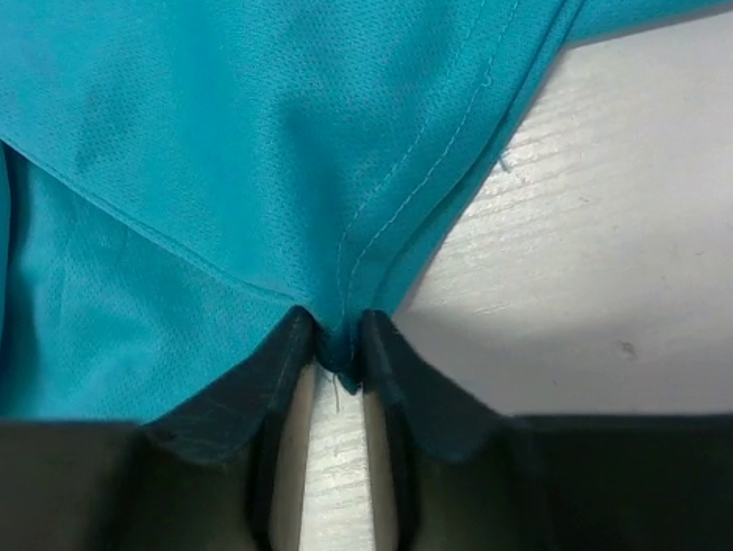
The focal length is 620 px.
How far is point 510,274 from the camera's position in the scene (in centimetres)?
15.8

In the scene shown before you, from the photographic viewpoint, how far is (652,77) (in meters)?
0.144

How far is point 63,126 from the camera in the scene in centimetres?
16.4

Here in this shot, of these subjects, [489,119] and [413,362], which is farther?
[489,119]

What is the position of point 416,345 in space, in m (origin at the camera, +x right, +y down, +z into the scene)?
(0.013, 0.019, 0.168)

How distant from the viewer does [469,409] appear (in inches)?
3.40

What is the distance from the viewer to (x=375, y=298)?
167 millimetres

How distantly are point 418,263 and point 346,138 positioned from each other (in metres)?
0.038

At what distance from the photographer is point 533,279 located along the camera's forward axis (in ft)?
0.513

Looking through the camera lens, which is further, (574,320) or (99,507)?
(574,320)

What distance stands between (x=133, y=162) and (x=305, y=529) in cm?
11.6

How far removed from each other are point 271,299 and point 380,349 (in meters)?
0.058

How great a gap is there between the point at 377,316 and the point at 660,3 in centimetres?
9.8

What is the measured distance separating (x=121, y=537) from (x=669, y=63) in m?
0.151

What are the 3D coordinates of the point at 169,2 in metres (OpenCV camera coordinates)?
(-0.054, -0.074, 0.161)

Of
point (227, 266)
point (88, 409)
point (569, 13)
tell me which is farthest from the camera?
point (88, 409)

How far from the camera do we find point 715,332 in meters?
0.144

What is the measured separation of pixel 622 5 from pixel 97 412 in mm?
188

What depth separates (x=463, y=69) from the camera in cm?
15.1

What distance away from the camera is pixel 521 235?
6.17 inches

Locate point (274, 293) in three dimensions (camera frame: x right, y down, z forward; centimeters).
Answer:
(-2.4, 0.5, 16.1)

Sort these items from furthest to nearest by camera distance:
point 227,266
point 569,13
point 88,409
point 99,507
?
point 88,409
point 227,266
point 569,13
point 99,507
